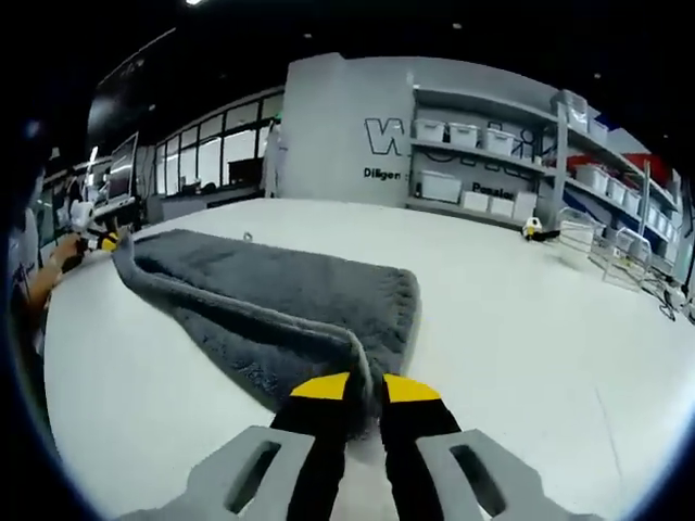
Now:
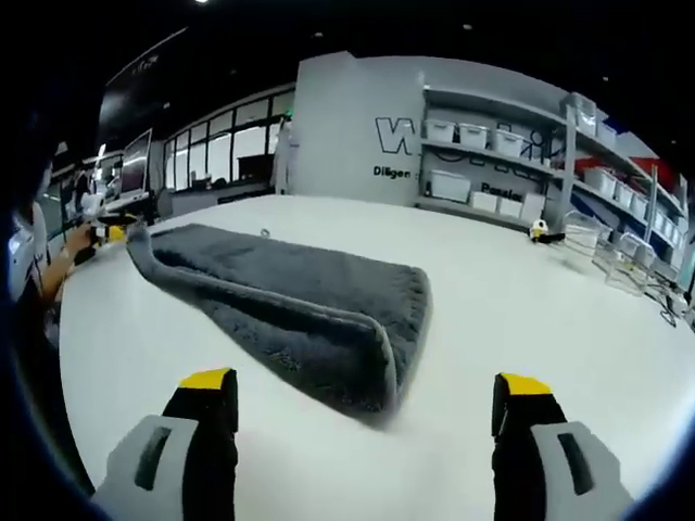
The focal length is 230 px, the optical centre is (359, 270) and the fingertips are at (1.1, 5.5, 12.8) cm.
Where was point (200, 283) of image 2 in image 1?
[173, 291]
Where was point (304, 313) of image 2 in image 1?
[273, 324]
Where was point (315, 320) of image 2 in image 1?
[285, 332]
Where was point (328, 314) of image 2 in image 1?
[299, 325]
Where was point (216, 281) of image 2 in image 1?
[190, 289]
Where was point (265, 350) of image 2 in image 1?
[233, 364]
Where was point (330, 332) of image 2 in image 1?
[302, 346]
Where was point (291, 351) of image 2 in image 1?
[259, 366]
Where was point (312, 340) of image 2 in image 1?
[282, 354]
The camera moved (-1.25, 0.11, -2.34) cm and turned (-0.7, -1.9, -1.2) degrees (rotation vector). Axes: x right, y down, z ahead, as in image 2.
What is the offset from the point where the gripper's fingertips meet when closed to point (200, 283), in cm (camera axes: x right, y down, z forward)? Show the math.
Same point in image 1: (173, 291)
Lens distortion: too large to triangulate
Depth ≈ 22.7 cm
Right of the camera ≈ -19.0 cm
Down from the camera ≈ 1.6 cm
From the fingertips = (right, down, depth) - fingertips = (-19.0, 1.6, 22.7) - (1.1, 5.5, 12.8) = (-20.1, -3.9, 9.9) cm
Between the fingers? no
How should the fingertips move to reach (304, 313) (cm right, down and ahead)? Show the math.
Same point in image 1: (273, 324)
Lens distortion: too large to triangulate
Depth ≈ 18.5 cm
Right of the camera ≈ -4.6 cm
Down from the camera ≈ 3.5 cm
From the fingertips = (right, down, depth) - fingertips = (-4.6, 3.5, 18.5) - (1.1, 5.5, 12.8) = (-5.7, -2.0, 5.7) cm
Between the fingers? no
